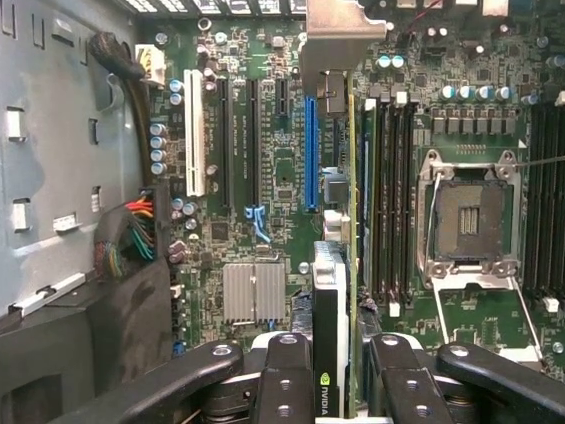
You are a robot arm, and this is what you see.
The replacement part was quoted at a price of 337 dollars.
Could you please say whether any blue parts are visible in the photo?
Yes, there are.
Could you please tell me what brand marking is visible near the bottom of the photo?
The marking reads NVIDIA, with a green logo beside it.
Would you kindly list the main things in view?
Motherboard, graphics card, CPU socket, memory slots, heatsink, wires, gripper
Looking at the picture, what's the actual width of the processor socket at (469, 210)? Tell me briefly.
The real width of the processor socket at (469, 210) is roughly 7.8cm.
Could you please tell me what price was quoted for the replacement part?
The replacement part was quoted at 337 dollars.
